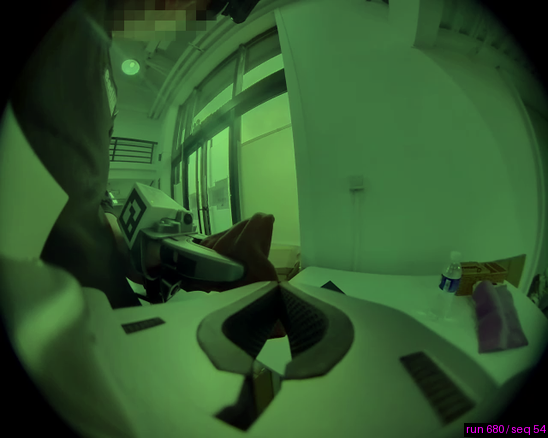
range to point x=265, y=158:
127.9 centimetres.
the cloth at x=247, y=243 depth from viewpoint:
14.2 centimetres.
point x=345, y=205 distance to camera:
68.9 centimetres.
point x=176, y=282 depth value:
13.4 centimetres.
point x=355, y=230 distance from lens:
67.3 centimetres.
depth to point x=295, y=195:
113.9 centimetres.
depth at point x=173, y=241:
12.6 centimetres.
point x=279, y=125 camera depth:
115.6 centimetres.
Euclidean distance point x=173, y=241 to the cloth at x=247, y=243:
8.9 centimetres.
